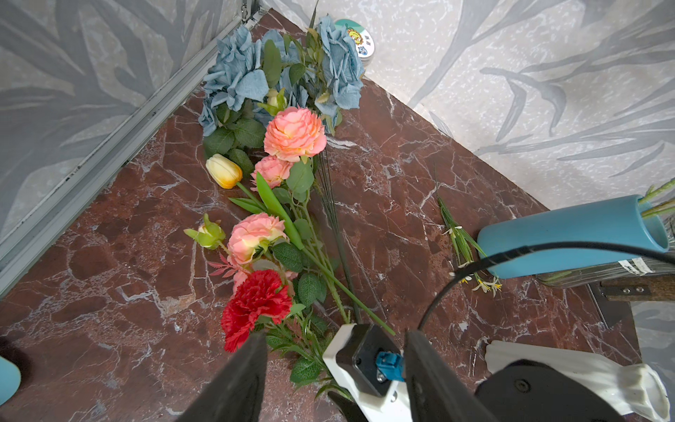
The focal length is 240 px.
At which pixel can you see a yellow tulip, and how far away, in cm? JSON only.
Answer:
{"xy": [223, 171], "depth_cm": 29.7}

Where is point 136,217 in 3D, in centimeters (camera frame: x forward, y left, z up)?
(27.7, 23.5, -0.8)

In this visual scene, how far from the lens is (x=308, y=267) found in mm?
332

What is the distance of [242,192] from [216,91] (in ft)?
0.41

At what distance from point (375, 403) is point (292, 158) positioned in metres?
0.23

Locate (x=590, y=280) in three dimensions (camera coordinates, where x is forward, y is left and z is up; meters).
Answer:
(0.448, -0.483, -0.125)

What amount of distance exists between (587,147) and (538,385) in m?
0.61

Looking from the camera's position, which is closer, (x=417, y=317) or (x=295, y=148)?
(x=295, y=148)

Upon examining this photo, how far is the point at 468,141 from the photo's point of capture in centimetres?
57.1

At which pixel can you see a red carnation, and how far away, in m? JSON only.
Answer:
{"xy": [256, 302], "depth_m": 0.223}

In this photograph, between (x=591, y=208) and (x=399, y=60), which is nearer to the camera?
(x=591, y=208)

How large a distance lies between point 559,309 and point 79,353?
0.80m

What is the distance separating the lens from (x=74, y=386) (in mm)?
220

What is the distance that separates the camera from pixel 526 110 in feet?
1.58

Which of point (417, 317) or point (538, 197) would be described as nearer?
point (417, 317)

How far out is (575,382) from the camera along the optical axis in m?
0.11

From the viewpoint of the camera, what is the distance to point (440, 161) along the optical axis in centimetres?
51.7

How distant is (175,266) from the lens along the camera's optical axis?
0.910 feet

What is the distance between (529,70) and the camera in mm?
428
